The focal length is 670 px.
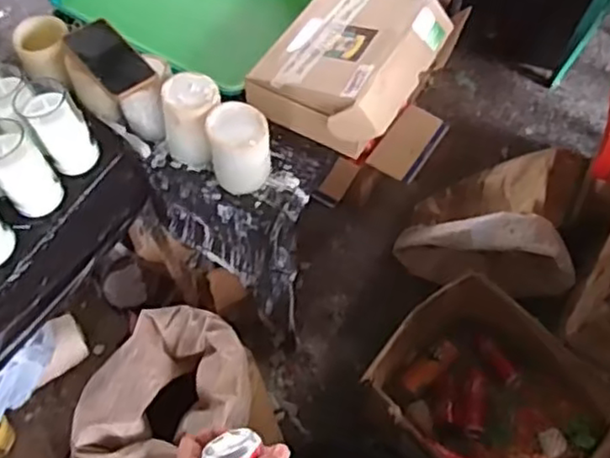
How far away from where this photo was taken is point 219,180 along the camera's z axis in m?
0.97

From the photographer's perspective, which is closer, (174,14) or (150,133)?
(150,133)

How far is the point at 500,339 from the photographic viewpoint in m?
1.45

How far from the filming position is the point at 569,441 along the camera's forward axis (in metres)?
1.37

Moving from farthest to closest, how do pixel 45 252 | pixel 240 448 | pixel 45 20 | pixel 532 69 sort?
pixel 532 69, pixel 45 20, pixel 45 252, pixel 240 448

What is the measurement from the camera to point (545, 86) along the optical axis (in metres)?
1.89

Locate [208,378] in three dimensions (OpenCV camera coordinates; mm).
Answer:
(-163, 252, 1162)

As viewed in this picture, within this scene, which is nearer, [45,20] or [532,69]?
[45,20]

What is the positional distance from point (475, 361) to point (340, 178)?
0.50 metres

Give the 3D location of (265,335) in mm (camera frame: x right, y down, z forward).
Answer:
(-89, 241, 1555)

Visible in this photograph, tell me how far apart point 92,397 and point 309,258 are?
64.7cm

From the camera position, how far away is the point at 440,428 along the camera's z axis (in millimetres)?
1403

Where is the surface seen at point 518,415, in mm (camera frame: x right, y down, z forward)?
(444, 384, 1403)

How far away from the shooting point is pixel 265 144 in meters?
0.91

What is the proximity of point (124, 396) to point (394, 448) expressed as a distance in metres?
0.47

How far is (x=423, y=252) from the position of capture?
1.55m

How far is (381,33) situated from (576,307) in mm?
718

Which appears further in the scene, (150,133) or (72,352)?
(72,352)

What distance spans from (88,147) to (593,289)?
96.8 cm

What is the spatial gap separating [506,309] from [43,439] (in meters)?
0.91

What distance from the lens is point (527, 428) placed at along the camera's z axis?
54.52 inches

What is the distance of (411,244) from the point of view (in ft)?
5.08

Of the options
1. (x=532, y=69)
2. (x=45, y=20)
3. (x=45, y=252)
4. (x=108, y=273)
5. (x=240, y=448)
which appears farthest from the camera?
(x=532, y=69)
